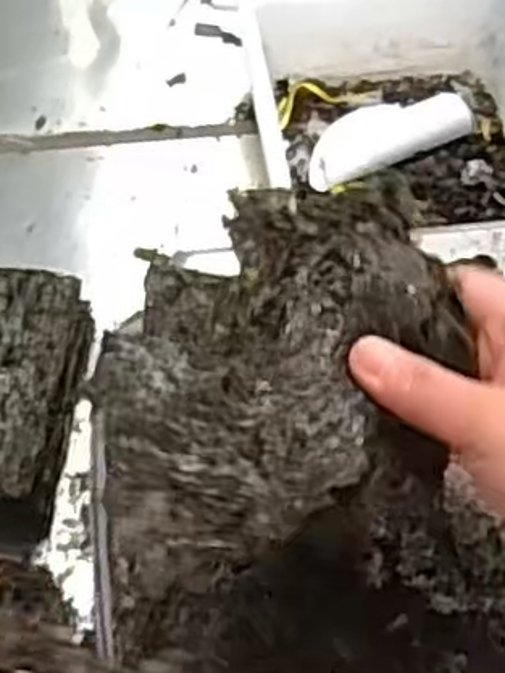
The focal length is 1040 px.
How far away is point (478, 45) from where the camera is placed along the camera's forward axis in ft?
3.24

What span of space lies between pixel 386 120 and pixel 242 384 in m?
0.64

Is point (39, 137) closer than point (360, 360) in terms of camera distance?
No

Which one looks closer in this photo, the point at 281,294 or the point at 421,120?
the point at 281,294

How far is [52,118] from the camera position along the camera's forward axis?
3.256 ft

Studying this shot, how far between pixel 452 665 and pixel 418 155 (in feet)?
1.87

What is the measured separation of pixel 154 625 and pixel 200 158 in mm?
597

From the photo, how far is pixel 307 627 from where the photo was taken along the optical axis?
1.477ft

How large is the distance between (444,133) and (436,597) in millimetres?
580

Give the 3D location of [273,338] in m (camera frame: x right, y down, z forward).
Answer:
(0.007, 0.000, 0.373)

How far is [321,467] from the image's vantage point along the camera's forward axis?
36.9 centimetres

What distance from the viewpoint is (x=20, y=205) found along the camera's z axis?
939mm

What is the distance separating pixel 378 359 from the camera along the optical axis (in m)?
0.37

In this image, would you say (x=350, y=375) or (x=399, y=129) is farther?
(x=399, y=129)

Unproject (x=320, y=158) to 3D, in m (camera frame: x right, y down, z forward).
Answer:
(0.061, -0.161, 0.932)

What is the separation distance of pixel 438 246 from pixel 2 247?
44.8 centimetres

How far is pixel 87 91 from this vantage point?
3.335ft

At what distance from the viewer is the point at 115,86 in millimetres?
1016

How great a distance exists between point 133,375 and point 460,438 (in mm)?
113

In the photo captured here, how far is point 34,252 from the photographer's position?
2.986 feet

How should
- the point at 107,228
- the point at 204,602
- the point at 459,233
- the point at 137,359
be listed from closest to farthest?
the point at 137,359, the point at 204,602, the point at 459,233, the point at 107,228

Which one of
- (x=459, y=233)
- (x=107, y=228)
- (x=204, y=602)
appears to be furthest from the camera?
(x=107, y=228)

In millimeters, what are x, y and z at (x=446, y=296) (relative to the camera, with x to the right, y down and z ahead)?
(72, -15, 389)
